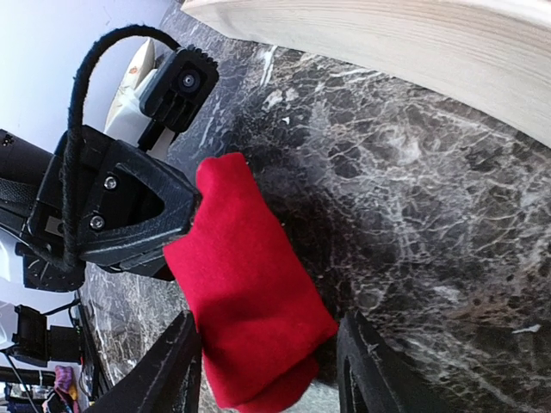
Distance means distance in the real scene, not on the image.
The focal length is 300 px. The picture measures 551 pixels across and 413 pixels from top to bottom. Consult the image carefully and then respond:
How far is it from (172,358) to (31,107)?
0.660 m

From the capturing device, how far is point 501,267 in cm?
6.8

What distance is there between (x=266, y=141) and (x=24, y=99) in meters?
0.610

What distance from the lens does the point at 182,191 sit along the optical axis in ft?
0.357

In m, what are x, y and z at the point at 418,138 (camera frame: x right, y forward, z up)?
(0.056, 0.097, 0.025)

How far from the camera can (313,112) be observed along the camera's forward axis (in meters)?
0.140

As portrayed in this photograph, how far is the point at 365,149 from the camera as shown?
0.114m

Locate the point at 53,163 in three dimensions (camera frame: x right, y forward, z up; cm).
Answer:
(-11.8, 13.3, 2.4)

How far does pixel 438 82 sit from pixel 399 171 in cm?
3.6

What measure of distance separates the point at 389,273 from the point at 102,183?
0.138m

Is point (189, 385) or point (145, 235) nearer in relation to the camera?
point (189, 385)

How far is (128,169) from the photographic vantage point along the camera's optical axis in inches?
5.20

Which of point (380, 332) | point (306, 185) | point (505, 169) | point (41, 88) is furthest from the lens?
point (41, 88)

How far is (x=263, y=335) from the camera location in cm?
9.0

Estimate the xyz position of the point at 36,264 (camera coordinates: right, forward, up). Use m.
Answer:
(-0.210, 0.209, -0.052)

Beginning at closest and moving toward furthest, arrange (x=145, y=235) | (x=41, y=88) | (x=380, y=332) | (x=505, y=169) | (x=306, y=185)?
(x=505, y=169) < (x=380, y=332) < (x=145, y=235) < (x=306, y=185) < (x=41, y=88)

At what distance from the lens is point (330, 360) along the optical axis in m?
0.103

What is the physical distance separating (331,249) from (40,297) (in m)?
0.681

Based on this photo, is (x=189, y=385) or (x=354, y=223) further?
(x=354, y=223)

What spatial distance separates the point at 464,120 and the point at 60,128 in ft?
2.225

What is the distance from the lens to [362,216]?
0.358 feet

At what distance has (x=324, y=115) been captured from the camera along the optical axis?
0.442ft

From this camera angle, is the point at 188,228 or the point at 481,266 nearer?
the point at 481,266
